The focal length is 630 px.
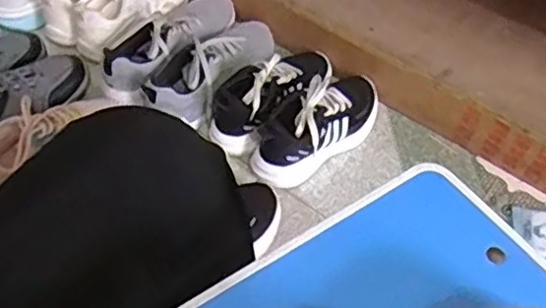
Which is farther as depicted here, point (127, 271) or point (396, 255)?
point (127, 271)

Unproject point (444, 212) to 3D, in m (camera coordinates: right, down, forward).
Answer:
(0.107, 0.036, 0.397)

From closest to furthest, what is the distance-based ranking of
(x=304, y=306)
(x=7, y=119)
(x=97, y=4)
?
1. (x=304, y=306)
2. (x=7, y=119)
3. (x=97, y=4)

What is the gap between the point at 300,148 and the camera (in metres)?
0.90

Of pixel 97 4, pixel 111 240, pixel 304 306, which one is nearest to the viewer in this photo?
pixel 304 306

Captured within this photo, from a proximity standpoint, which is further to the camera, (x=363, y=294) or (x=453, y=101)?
(x=453, y=101)

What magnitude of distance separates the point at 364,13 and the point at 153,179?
71.4 centimetres

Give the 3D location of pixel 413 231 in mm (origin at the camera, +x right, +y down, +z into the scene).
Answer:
(86, 47, 387)

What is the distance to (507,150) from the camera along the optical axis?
3.093 feet

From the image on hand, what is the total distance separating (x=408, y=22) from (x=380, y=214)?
704mm

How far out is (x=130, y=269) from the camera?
417mm

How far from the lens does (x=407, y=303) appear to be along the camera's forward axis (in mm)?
358

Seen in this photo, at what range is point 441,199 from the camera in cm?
40.2

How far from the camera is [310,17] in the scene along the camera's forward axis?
106.6 centimetres

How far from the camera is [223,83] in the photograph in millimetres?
999

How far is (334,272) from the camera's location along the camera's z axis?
36.7cm

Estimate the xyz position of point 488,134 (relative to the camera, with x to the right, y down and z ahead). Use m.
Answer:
(0.322, -0.029, 0.952)

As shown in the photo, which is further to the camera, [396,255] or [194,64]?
[194,64]

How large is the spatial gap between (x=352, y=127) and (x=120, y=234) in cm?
61.7

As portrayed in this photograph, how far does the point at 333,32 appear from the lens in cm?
103.7

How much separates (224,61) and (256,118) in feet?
0.46

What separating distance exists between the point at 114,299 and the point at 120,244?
36 millimetres

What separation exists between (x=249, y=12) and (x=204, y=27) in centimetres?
11.2
